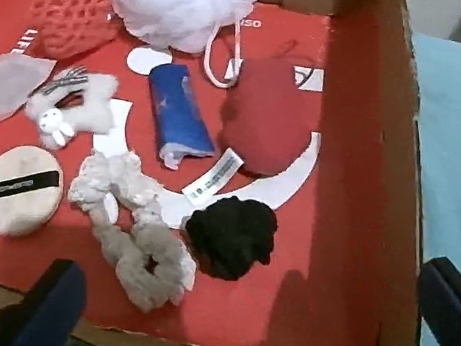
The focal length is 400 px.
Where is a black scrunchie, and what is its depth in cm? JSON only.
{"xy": [233, 230], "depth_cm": 16.6}
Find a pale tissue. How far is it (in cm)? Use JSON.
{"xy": [12, 85], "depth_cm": 24.2}
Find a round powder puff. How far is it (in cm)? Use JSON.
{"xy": [22, 192], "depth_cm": 19.4}
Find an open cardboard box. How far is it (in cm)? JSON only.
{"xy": [404, 111], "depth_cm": 16.6}
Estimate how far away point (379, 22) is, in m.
0.25
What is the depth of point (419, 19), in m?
1.16
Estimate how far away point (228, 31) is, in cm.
29.2
